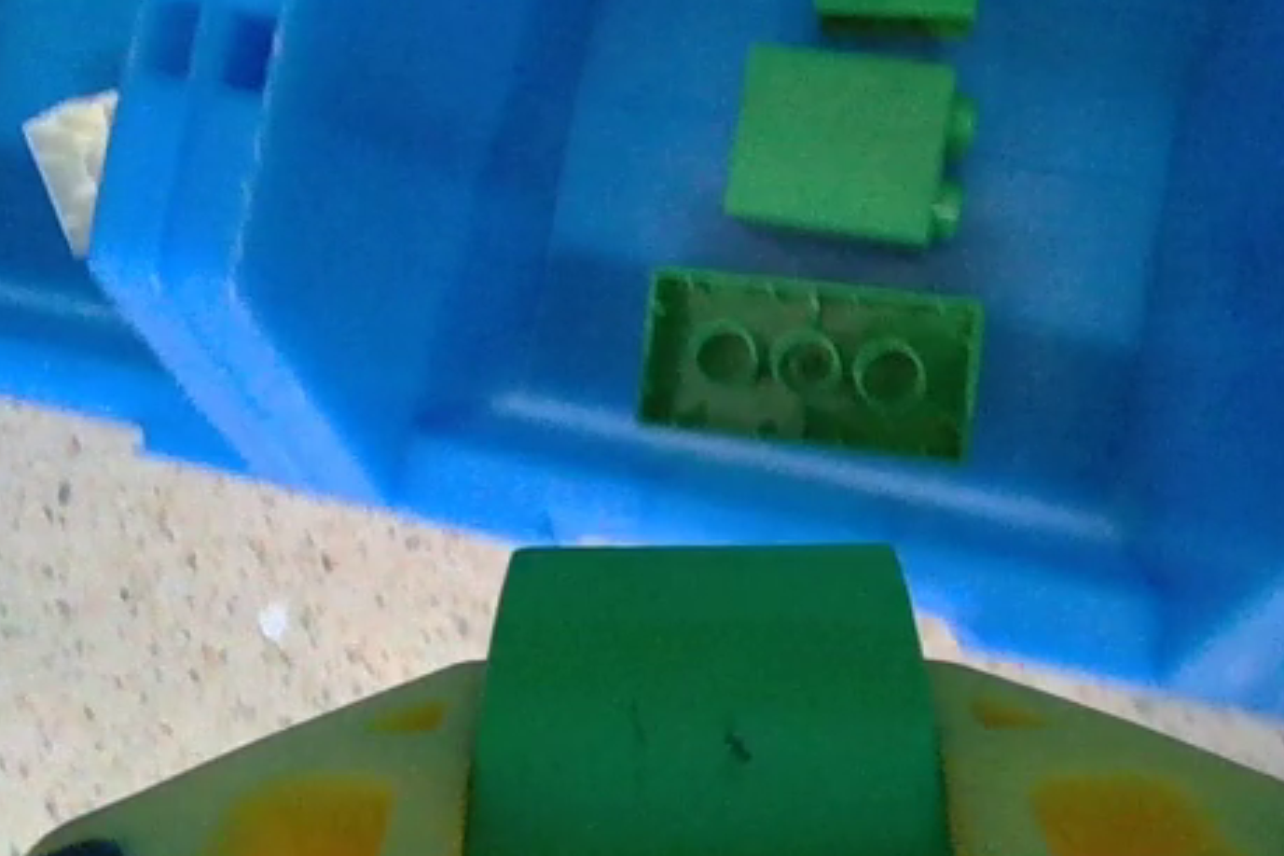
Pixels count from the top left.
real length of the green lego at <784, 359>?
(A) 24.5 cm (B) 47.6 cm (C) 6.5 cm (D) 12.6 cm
C
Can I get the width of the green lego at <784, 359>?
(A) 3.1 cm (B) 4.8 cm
A
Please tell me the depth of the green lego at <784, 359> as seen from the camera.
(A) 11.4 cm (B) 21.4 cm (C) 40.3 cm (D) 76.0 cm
B
